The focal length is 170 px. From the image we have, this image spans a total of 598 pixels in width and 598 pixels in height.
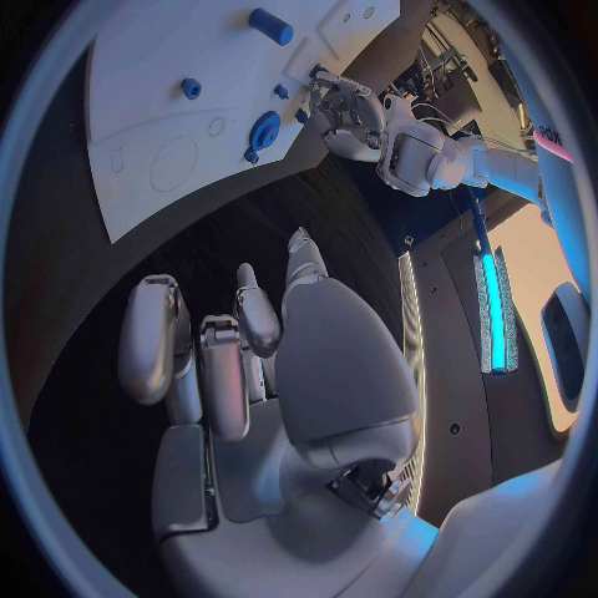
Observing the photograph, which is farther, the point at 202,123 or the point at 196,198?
the point at 196,198

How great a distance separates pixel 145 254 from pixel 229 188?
0.643 ft

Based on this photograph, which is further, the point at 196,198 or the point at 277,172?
the point at 277,172

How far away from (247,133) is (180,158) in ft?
0.370

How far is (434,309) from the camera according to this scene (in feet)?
4.809

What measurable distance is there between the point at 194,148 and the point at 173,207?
91 millimetres

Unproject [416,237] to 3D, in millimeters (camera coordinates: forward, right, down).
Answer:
(2302, 2039, -817)

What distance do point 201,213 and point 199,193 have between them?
50 mm

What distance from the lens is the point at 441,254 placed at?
174.9 centimetres

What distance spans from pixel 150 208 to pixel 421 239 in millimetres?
3213

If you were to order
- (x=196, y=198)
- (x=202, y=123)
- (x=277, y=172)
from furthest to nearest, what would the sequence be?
(x=277, y=172) > (x=196, y=198) > (x=202, y=123)

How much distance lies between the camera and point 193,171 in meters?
0.176

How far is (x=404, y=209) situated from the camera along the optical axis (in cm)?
220.1

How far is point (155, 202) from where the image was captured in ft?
0.501

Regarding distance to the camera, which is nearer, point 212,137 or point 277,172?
point 212,137

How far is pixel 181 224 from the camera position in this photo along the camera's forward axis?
250 mm

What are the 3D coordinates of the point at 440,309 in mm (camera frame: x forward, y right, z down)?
(1390, 1552, 95)

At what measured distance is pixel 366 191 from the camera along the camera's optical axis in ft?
7.657

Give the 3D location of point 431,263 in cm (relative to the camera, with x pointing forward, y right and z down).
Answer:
(185.5, 190.0, -38.8)

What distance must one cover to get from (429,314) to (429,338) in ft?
0.855

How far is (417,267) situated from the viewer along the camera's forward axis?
2068mm

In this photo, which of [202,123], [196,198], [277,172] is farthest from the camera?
[277,172]

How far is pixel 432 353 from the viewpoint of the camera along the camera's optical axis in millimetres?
1231
